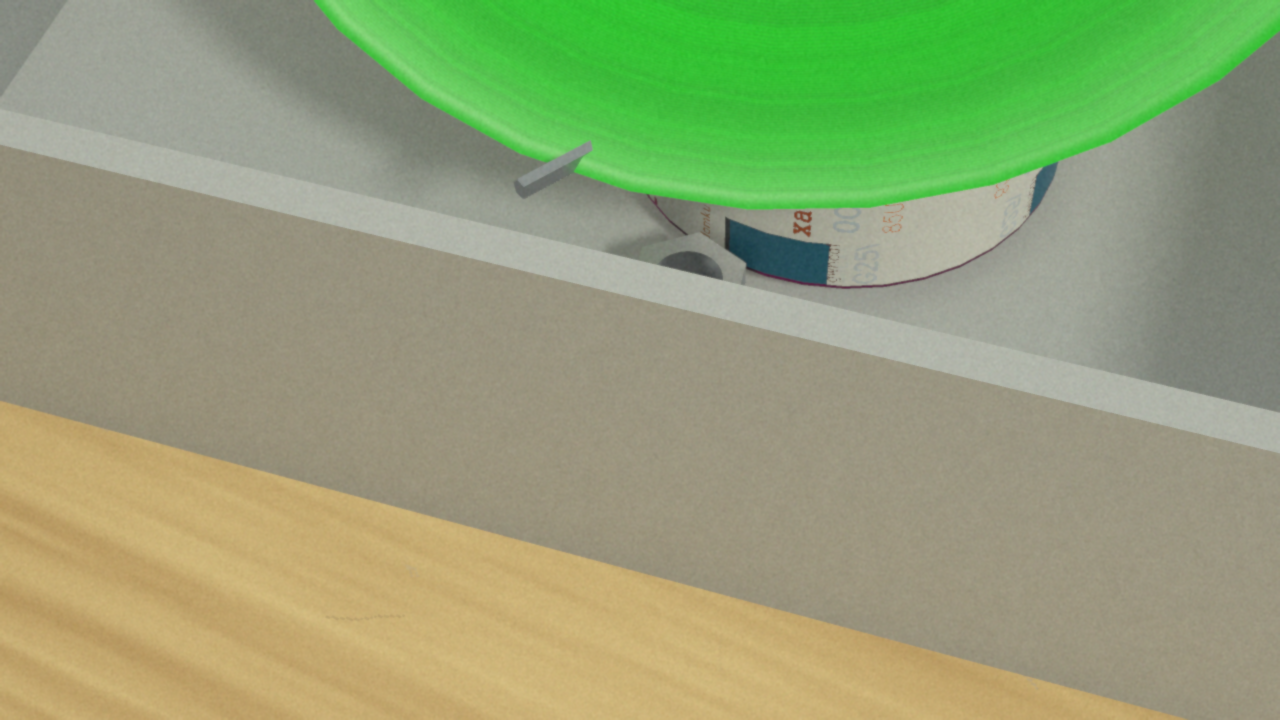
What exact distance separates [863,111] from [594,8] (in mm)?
53

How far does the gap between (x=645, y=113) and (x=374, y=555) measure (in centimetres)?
8.9

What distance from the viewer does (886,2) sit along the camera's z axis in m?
0.375

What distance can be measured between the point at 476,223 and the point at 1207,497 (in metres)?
0.111

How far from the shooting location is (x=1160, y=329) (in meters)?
0.387

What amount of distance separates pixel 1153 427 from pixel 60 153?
0.542 ft

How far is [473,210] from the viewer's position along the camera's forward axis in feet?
1.338

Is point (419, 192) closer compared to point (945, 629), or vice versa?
point (945, 629)

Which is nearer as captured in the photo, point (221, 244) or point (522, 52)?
point (221, 244)

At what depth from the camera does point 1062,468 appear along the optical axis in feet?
0.990

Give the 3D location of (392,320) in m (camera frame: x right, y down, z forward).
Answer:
(-0.038, -0.006, 0.326)

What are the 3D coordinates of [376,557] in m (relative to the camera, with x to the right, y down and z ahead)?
(-0.045, 0.034, 0.365)

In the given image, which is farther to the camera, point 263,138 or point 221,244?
point 263,138

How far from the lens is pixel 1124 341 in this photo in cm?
38.6

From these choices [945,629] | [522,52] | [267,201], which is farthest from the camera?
[522,52]

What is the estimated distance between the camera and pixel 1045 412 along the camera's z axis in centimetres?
29.3

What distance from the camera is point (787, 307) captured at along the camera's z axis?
30.0cm

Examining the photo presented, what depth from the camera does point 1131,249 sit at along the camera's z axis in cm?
39.9

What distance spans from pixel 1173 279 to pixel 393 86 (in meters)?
0.157

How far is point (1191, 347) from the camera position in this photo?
1.262 feet

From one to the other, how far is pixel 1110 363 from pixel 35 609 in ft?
0.632

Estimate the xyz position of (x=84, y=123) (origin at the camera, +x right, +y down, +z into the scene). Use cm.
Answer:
(-11.0, -4.7, 42.4)

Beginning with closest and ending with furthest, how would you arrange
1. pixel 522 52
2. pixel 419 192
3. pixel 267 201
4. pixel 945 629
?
pixel 267 201
pixel 945 629
pixel 522 52
pixel 419 192
